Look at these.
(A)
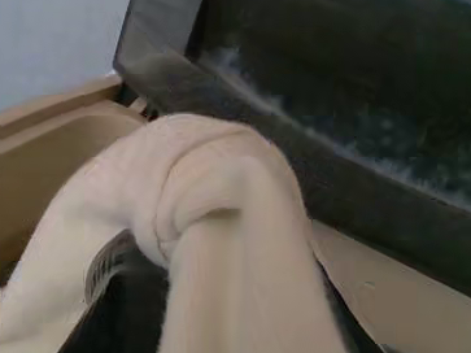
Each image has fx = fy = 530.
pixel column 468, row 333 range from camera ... 37.5 cm
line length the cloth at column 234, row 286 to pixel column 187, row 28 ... 34.6 cm
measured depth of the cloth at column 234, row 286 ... 6.1 cm
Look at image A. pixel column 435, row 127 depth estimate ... 35.6 cm
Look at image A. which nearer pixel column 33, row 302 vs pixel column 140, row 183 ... pixel column 140, row 183
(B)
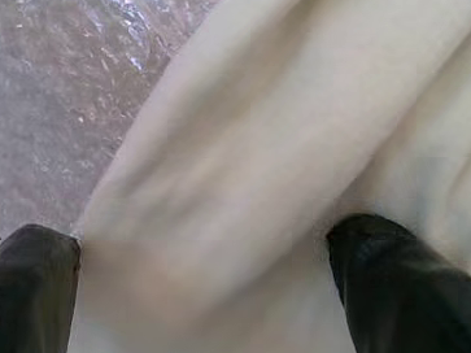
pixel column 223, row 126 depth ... 9.1 cm
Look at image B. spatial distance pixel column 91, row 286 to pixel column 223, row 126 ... 4.6 cm
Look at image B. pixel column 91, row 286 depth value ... 10.8 cm
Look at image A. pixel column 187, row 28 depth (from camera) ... 38.5 cm
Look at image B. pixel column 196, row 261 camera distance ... 9.7 cm
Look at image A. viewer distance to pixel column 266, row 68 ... 38.0 cm
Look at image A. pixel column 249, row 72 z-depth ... 38.3 cm
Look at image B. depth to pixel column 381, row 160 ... 9.5 cm
